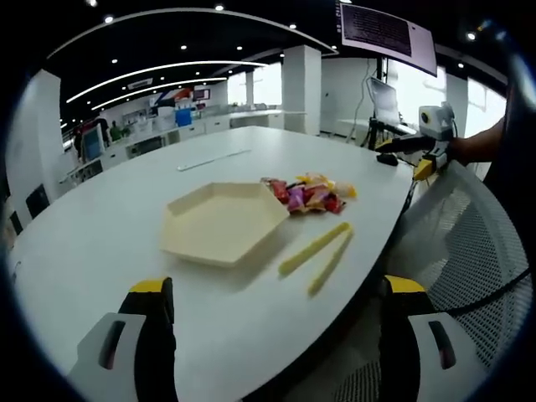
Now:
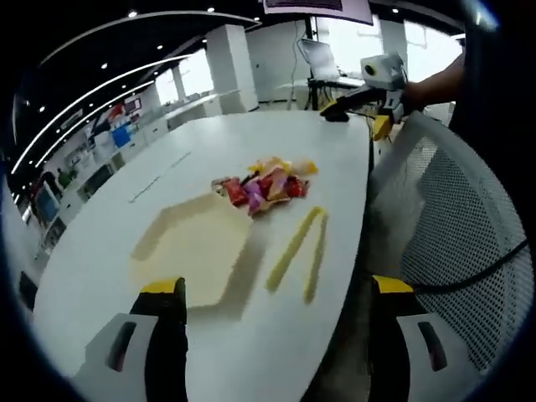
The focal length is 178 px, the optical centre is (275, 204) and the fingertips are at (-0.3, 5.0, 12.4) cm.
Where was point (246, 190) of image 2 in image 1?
[290, 192]
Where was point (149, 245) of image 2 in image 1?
[189, 205]
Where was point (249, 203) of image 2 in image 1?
[289, 202]
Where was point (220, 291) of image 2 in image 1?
[238, 256]
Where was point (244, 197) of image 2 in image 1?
[286, 197]
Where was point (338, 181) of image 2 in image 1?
[372, 210]
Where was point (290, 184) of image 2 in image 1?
[329, 199]
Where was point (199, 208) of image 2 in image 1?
[245, 192]
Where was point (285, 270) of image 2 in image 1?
[301, 263]
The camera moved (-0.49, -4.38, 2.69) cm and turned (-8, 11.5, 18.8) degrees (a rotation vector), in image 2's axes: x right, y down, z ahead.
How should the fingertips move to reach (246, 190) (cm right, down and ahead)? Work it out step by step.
In image 1: (290, 192)
Lens distortion: small
Without the rotation = (290, 192) rotated by (8, -11.5, -18.8) degrees = (246, 168)
Disparity in y = 168 − 190 = -22 px
Pixels from centre = 168 − 204 = -36 px
Depth = (focal length × move down − pixels from centre × move ahead) ÷ disparity = (178 × (-4.38) − (-36) × 2.69) ÷ (-22) = (-779.64 − (-96.84)) ÷ (-22) = -682.8 ÷ (-22) = 31.0 cm
Right of the camera = (x − centre x) × depth ÷ focal length = (246 − 275) × 31.0 ÷ 178 = -5.1 cm
Down from the camera = (y − centre y) × depth ÷ focal length = (190 − 204) × 31.0 ÷ 178 = -2.4 cm
Offset = (right, down, depth) − fingertips = (-5.1, -2.4, 31.0) − (-0.3, 5.0, 12.4) = (-4.8, -7.4, 18.6) cm
Is that point where the fingertips would close? no
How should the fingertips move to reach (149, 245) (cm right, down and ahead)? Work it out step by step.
In image 1: (189, 205)
Lens distortion: too large to triangulate
Depth ≈ 24.9 cm
Right of the camera ≈ -22.2 cm
Down from the camera ≈ 7.4 cm
Offset = (right, down, depth) − fingertips = (-22.2, 7.4, 24.9) − (-0.3, 5.0, 12.4) = (-21.9, 2.4, 12.5) cm
Is that point where the fingertips would close? no
